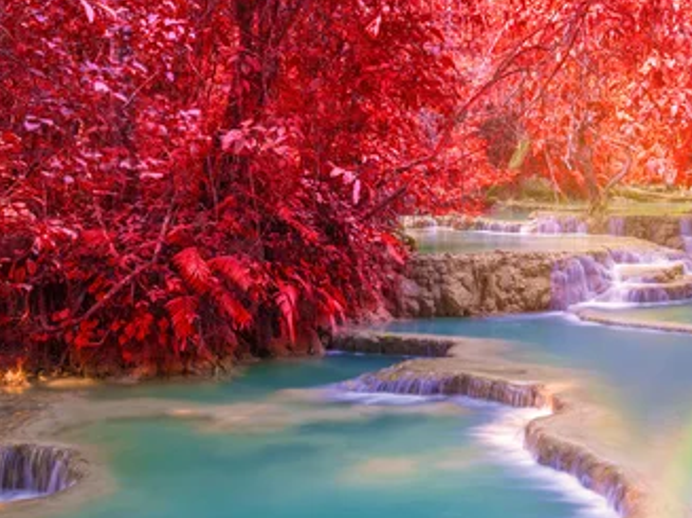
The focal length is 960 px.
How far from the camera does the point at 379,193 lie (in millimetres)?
11278

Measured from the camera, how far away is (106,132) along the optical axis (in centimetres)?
874

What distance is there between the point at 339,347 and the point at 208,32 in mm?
4024

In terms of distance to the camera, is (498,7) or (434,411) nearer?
(434,411)

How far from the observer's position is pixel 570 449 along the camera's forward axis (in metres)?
6.62

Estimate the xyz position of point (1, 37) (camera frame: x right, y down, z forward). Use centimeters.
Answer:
(-257, -166, 733)

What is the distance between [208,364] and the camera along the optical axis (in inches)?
401

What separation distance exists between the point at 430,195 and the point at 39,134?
5.45 meters

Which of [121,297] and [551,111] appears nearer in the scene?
[121,297]

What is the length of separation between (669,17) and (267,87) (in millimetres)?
4204

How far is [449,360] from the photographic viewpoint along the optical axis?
981cm

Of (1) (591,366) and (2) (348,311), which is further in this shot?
(2) (348,311)

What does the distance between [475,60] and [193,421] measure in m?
8.42

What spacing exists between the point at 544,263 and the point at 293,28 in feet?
20.1

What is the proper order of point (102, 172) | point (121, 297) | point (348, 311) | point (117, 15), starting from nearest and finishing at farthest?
point (117, 15), point (102, 172), point (121, 297), point (348, 311)

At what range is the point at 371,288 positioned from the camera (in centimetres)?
1252

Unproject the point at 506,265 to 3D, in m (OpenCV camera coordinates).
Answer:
(2.40, 0.09, 14.22)

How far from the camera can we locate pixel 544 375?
9001 millimetres

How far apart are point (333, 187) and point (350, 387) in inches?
101

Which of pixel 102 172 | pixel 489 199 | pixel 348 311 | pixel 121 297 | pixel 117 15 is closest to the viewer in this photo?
pixel 117 15

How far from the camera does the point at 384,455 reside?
24.1 feet

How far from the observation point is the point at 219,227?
991cm

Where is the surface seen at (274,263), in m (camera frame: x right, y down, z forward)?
(-0.77, 0.04, 10.42)
